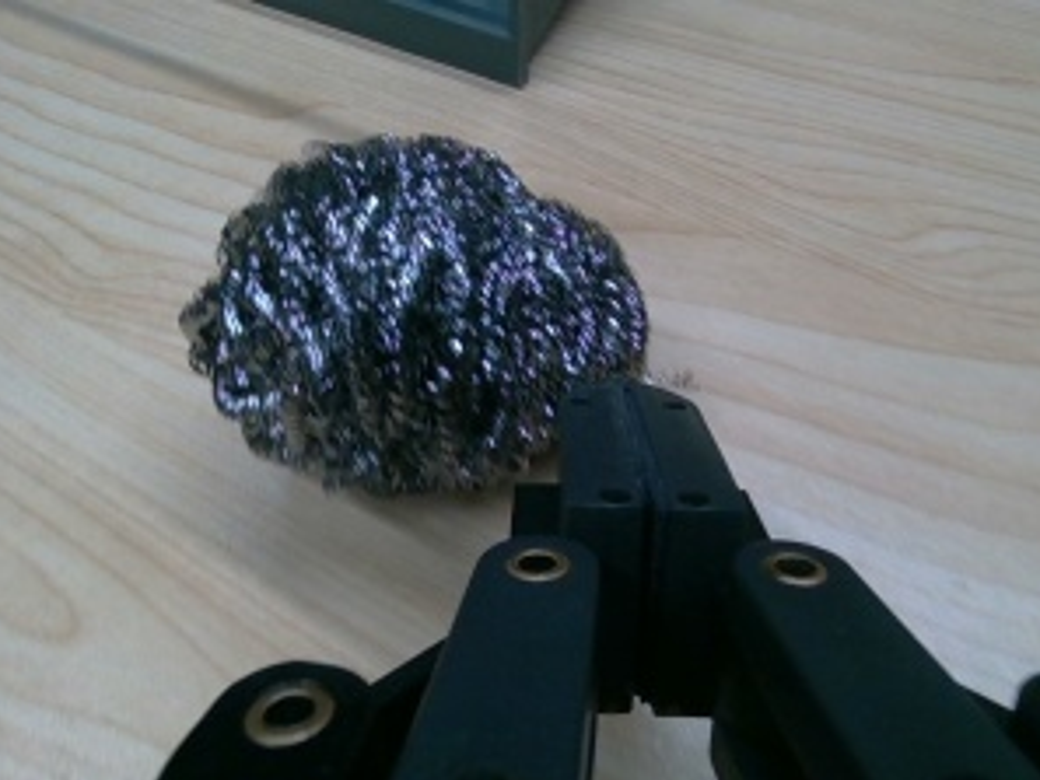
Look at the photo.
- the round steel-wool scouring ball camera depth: 10.3 centimeters
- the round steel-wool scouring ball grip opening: 5.8 centimeters
